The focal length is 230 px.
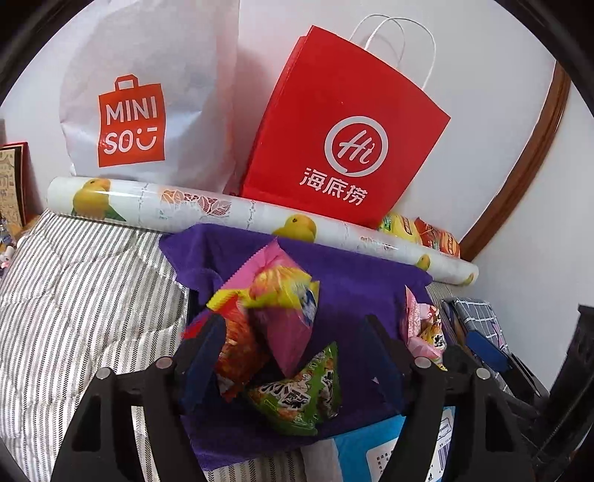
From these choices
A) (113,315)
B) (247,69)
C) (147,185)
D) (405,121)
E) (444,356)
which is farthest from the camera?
(247,69)

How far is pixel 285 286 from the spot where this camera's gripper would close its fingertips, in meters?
0.043

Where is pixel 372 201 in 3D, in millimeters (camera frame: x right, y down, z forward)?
(117, -83, 314)

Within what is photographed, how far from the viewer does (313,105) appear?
0.688 ft

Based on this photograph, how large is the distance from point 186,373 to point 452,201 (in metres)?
0.654

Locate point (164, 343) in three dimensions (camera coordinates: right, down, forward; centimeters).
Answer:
(-10.8, 7.3, 16.0)

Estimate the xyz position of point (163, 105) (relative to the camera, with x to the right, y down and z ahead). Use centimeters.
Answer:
(-12.6, -14.7, 15.7)

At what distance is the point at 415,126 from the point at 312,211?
191 mm

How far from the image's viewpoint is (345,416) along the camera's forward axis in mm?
145

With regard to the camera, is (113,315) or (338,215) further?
(338,215)

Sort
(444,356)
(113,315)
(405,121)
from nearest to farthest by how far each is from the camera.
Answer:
(444,356)
(113,315)
(405,121)

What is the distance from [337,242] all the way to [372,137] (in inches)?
5.60

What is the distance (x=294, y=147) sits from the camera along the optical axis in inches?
9.75

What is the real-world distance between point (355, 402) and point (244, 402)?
0.107 meters

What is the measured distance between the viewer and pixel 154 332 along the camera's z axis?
162 millimetres

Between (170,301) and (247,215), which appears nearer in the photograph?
(170,301)

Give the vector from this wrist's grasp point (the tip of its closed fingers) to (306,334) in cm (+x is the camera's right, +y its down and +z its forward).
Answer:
(1.0, 2.4, 3.6)

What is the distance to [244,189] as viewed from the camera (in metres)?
0.286

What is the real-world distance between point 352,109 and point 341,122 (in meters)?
0.022

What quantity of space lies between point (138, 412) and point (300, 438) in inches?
4.73

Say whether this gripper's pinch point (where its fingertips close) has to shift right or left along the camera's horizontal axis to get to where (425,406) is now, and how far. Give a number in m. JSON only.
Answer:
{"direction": "right", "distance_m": 0.041}

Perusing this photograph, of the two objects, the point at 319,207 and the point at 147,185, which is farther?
the point at 319,207

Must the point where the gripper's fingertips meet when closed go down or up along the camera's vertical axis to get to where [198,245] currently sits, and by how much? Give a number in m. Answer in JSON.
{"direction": "up", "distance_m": 0.046}

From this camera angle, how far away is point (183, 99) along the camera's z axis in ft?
0.521

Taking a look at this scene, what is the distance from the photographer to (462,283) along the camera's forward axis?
45.4cm

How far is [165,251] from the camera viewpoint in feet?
0.702

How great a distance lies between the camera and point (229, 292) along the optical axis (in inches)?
7.00
